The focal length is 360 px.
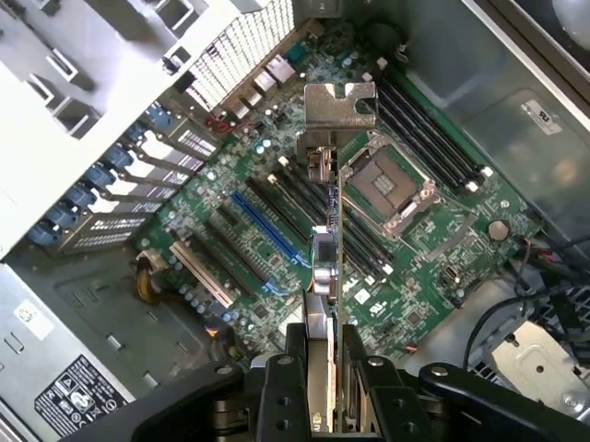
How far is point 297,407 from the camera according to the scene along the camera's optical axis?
0.081 m

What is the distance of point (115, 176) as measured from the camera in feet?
0.887

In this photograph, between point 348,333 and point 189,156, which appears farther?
point 189,156

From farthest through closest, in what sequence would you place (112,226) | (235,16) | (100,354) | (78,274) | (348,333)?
(112,226), (78,274), (100,354), (235,16), (348,333)

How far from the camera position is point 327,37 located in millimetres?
367

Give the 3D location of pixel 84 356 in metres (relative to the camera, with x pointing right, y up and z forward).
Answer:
(-0.138, -0.087, 0.237)

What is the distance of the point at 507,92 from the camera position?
26.3 centimetres

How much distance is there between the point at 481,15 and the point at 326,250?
0.181 m

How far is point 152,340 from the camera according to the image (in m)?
0.300

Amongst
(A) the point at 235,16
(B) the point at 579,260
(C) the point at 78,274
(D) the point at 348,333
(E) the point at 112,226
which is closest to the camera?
(D) the point at 348,333

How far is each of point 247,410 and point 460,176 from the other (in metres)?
0.330

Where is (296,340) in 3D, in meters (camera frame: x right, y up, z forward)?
(0.001, -0.041, 0.129)

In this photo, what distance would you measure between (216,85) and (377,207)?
7.51 inches

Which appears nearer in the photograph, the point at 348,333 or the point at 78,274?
the point at 348,333

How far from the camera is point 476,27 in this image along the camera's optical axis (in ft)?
0.753

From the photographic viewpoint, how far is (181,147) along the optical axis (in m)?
0.296

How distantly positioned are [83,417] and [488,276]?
36.6cm

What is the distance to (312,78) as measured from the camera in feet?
1.210

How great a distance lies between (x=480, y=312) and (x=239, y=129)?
0.314m

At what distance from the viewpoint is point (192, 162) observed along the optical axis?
1.142ft

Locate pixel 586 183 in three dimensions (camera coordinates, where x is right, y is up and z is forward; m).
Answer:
(0.217, 0.031, 0.267)

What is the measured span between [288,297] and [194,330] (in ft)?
0.329
